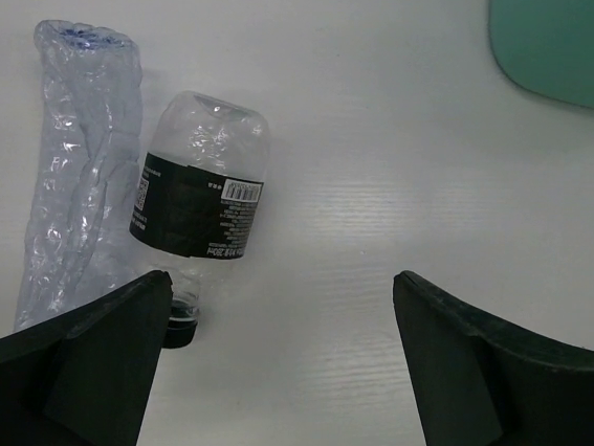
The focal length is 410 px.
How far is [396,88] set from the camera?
280mm

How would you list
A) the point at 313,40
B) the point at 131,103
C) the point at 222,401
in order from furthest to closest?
the point at 313,40, the point at 222,401, the point at 131,103

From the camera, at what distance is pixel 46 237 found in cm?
21.6

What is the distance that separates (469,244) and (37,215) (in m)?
0.268

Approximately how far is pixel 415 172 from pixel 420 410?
18.5cm

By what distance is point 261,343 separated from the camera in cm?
25.4

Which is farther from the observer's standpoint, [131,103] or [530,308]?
[530,308]

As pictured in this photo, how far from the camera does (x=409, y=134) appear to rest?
0.915 ft

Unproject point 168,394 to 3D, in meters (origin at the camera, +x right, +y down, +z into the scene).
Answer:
(-0.078, 0.103, 0.243)

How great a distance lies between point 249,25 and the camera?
0.266 metres

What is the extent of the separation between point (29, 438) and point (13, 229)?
20.2cm

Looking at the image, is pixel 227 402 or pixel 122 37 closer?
pixel 122 37

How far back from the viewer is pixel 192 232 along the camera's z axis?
0.636 feet

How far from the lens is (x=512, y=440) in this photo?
0.226ft

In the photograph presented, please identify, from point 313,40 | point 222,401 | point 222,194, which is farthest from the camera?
point 313,40

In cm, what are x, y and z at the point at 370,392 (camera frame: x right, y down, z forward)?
(4.8, 11.0, 26.3)

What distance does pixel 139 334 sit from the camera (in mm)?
123

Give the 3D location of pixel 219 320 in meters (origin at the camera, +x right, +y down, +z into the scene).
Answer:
(-0.048, 0.060, 0.251)

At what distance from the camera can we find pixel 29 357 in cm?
7.5

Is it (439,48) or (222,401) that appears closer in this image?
(222,401)

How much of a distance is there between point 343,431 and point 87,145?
230 millimetres

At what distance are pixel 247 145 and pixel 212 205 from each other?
1.35 inches

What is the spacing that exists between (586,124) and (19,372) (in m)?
0.365
